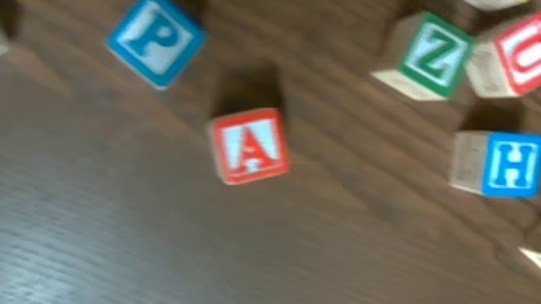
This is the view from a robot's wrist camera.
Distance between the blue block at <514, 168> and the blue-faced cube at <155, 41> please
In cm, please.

Roughly 18.0 cm

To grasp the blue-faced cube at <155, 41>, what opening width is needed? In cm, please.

Roughly 3.2 cm

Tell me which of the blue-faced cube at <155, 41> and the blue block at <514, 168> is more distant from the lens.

The blue block

